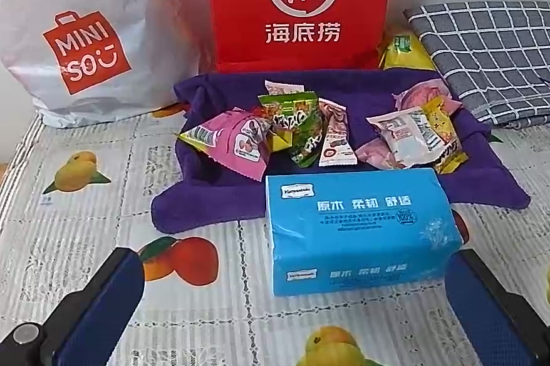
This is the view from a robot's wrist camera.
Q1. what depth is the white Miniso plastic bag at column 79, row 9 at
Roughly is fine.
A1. About 35 centimeters.

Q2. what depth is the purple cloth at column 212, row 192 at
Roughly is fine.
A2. About 34 centimeters.

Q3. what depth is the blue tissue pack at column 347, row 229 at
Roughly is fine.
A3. About 28 centimeters.

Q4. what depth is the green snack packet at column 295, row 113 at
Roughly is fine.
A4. About 40 centimeters.

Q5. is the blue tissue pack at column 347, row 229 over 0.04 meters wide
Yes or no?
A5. yes

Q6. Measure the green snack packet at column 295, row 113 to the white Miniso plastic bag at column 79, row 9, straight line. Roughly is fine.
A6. I get 26 centimeters.

